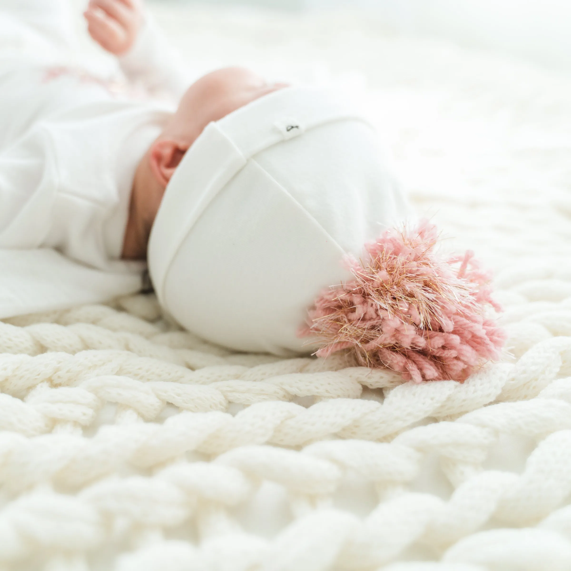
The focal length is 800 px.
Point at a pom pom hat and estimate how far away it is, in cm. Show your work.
Position in the image: (269, 220)
Edges: (189, 329), (351, 108)
Apparent size = sqrt((351 - 189)^2 + (329 - 108)^2) = 274 px
True size ≈ 11.6 cm
Distance from the camera = focal length * true size / apparent size = 800 * 11.6 / 274 = 33.9 cm
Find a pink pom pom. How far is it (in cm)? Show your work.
Position in the image: (409, 311)
Edges: (315, 301), (504, 333)
Apparent size = sqrt((504 - 315)^2 + (333 - 301)^2) = 192 px
True size ≈ 7.4 cm
Distance from the camera = focal length * true size / apparent size = 800 * 7.4 / 192 = 30.8 cm
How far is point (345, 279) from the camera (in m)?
0.33
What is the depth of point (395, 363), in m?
0.31
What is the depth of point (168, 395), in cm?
31.0
